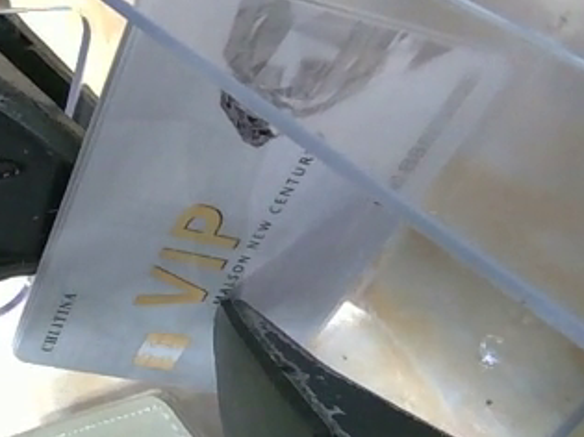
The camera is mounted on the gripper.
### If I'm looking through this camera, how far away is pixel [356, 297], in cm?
15.9 centimetres from the camera.

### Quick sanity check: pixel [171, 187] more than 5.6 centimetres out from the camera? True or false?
true

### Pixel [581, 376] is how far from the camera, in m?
Roughly 0.138 metres from the viewpoint.

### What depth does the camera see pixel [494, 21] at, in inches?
Looks like 5.1 inches.

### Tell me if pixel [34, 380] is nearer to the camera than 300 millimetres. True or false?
true

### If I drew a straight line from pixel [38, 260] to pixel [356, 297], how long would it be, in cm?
I get 6.3 centimetres.

